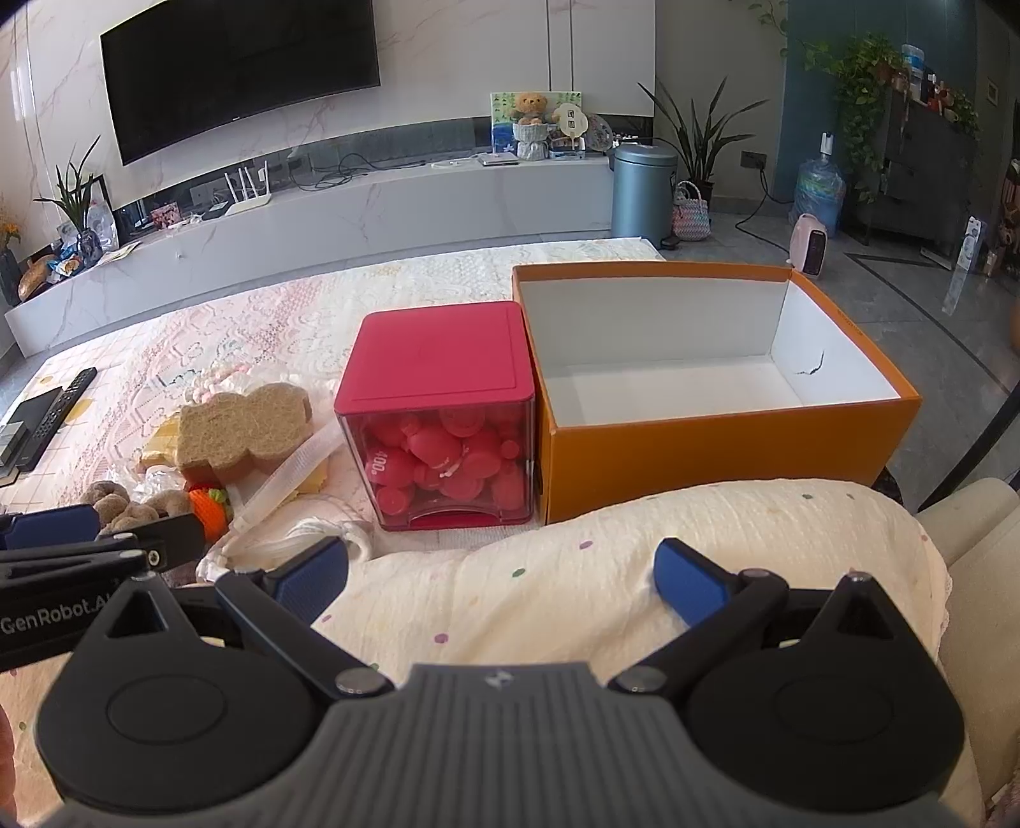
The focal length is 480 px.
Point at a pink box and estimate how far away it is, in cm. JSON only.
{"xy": [433, 406], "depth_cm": 26.2}
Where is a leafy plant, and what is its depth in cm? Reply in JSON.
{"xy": [699, 142], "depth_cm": 165.2}
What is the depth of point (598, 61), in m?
1.52
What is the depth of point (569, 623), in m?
0.14
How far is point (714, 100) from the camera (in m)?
1.51
